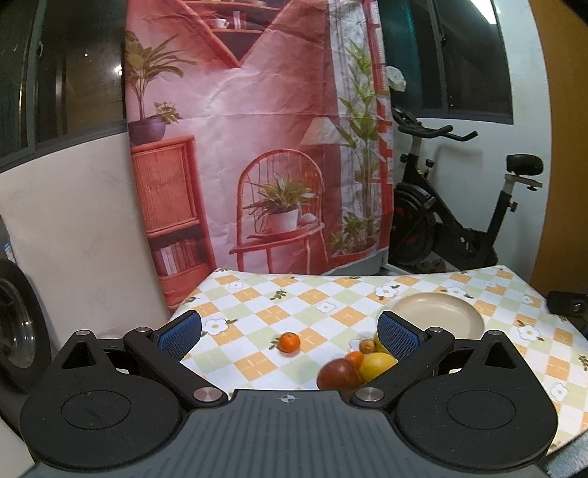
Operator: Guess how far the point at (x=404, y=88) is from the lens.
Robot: About 154.0 centimetres from the camera.
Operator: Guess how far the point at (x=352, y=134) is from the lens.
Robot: About 117.3 centimetres from the camera.
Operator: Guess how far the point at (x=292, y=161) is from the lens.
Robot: About 104.1 centimetres from the camera.
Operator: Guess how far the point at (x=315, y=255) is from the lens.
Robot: About 124.3 centimetres from the camera.
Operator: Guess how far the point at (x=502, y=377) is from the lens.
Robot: About 5.4 centimetres from the camera.
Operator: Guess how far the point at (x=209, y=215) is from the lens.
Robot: About 91.8 centimetres from the camera.
